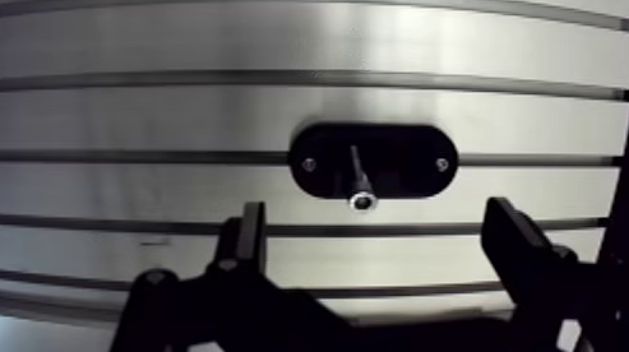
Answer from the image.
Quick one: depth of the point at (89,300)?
33.6 cm
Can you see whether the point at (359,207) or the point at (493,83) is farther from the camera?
The point at (493,83)
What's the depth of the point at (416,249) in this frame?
32.9 cm
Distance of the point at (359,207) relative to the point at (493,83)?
12.4 cm
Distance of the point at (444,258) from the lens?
33.3 cm
